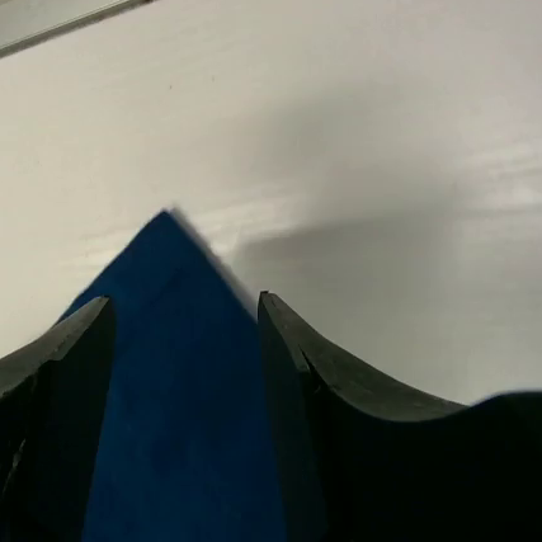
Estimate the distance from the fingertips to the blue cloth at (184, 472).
9.8 centimetres.
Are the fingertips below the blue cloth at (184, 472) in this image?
No.
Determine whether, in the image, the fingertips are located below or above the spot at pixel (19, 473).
Above.
